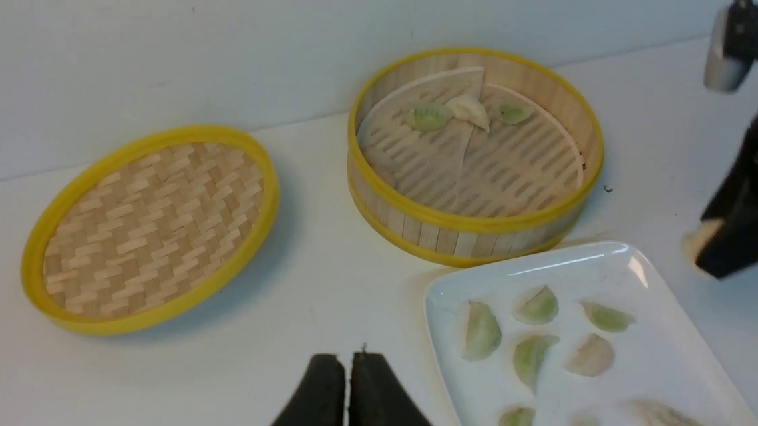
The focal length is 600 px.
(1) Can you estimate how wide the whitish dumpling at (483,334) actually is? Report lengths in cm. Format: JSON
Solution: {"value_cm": 3.2}
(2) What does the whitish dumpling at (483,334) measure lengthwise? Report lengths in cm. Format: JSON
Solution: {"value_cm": 5.2}
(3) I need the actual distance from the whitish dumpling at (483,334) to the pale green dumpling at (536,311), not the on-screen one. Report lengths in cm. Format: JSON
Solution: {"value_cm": 5.9}
